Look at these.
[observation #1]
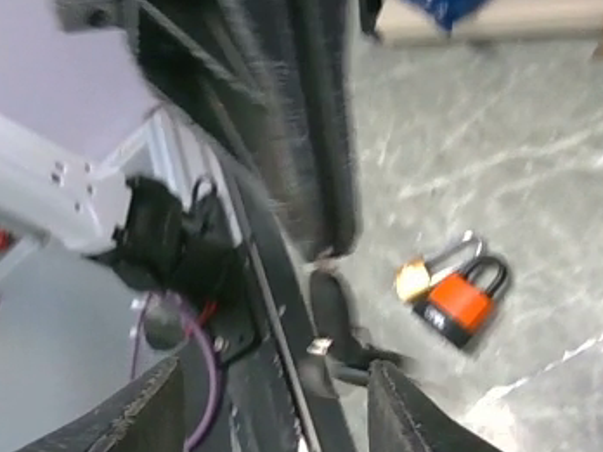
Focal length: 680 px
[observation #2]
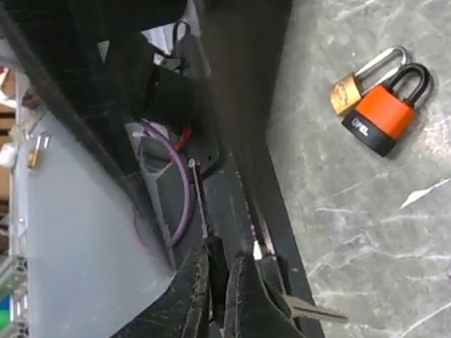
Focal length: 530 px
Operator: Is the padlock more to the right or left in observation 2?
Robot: Right
